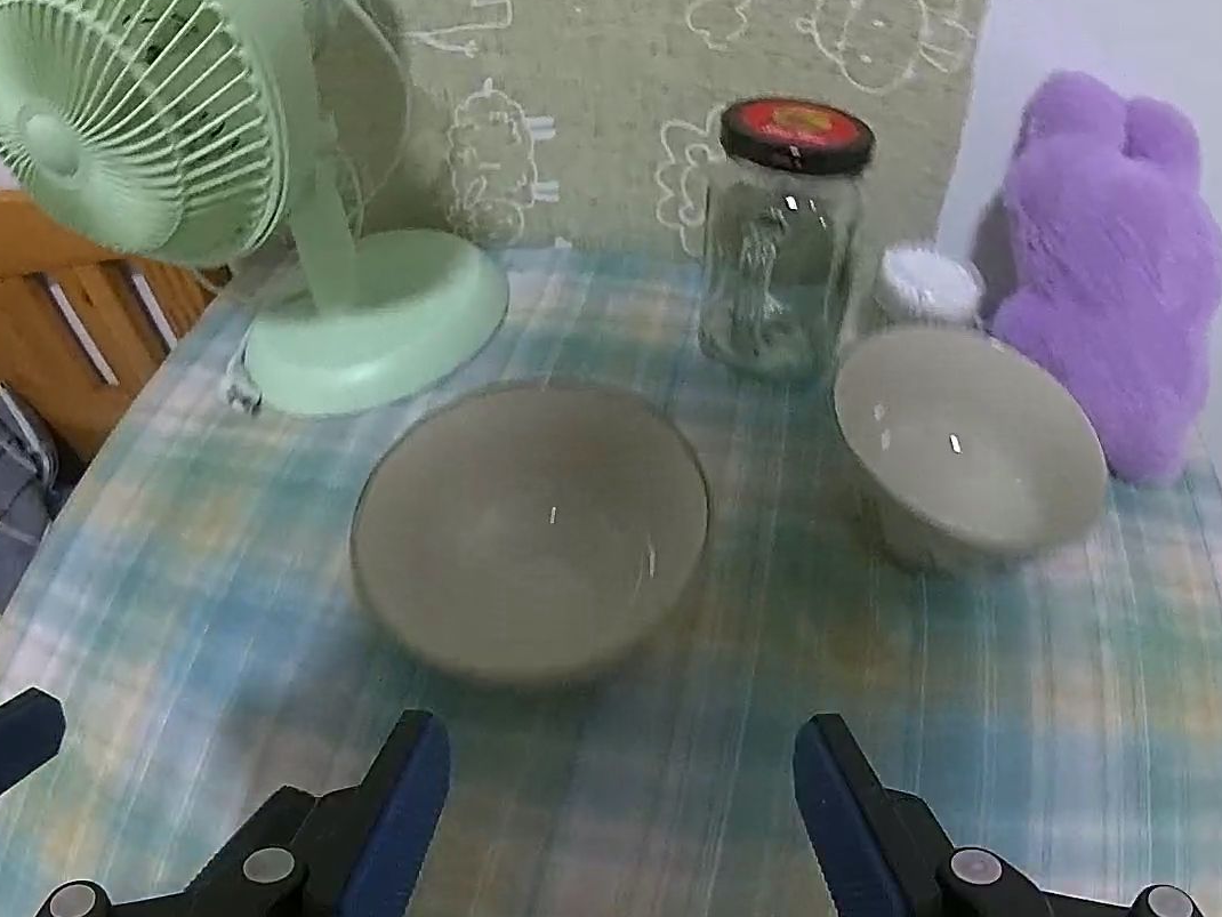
Prompt: If this photo were rotated a quarter turn clockwise, which part would the purple plush end up in, top or bottom?
Response: bottom

Prompt: Turning the picture a quarter turn counterclockwise, is the green desk fan then below or above the red lid?
Response: below

Prompt: Suppose the green desk fan leans over sideways onto the red lid. Which side of the green desk fan should be propped, left or right, camera's view?
Response: right

Prompt: Which side of the image has the small white pot at column 927, row 284 in it, left or right?
Response: right

